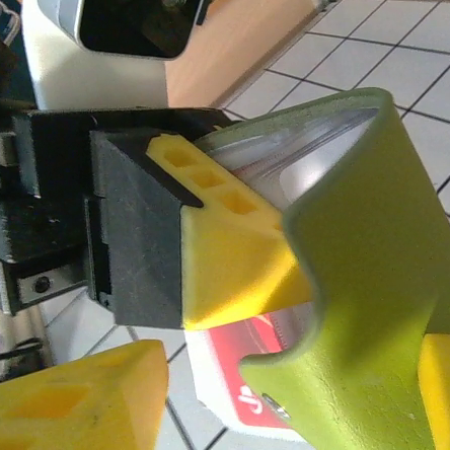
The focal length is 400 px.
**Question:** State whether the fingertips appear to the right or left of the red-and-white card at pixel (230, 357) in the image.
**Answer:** right

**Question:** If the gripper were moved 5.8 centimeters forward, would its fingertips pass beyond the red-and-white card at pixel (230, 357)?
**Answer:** yes

